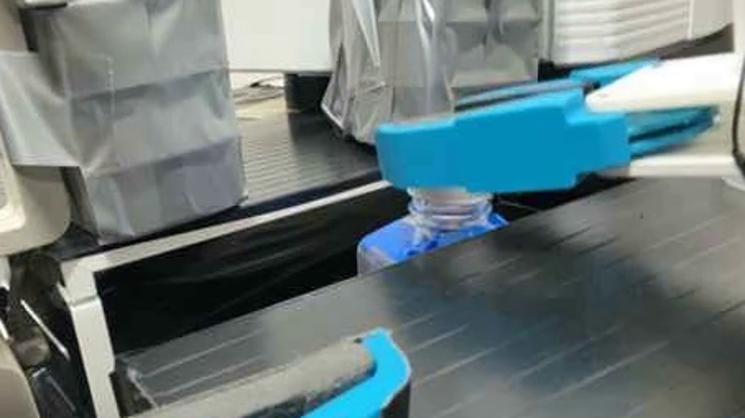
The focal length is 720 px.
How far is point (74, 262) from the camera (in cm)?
34.7
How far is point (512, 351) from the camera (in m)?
0.214
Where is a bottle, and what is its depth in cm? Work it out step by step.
Pixel: (449, 216)
Edges: (360, 241), (491, 196)
Size in pixels = √((491 - 360)² + (241 - 196)²) = 139 px
Actual size ≈ 6.7 cm
Depth = focal length × actual size / size in pixels = 720 × 6.7 / 139 = 34.7 cm
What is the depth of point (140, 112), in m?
0.339
